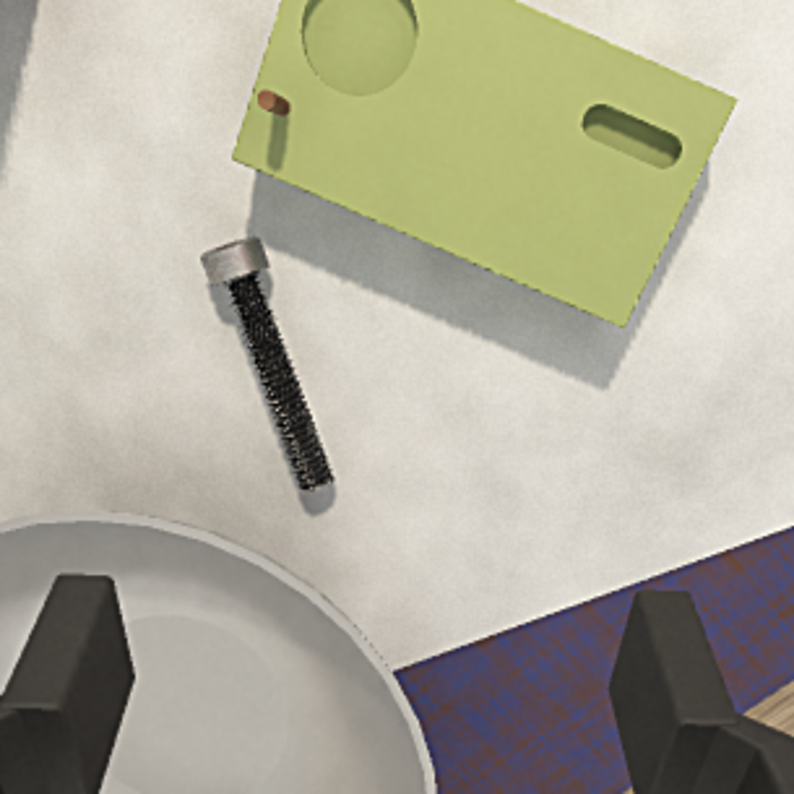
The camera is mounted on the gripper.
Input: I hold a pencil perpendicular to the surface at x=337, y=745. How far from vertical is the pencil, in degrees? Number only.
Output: 32
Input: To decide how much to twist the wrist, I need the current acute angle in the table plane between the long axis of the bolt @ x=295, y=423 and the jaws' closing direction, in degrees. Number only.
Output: 70
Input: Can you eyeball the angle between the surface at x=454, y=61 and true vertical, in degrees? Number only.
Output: 90
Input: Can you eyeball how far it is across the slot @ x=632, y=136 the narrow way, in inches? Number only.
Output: 0.3
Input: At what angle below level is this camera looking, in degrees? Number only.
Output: 77
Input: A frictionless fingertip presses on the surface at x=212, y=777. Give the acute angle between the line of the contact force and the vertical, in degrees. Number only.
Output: 0
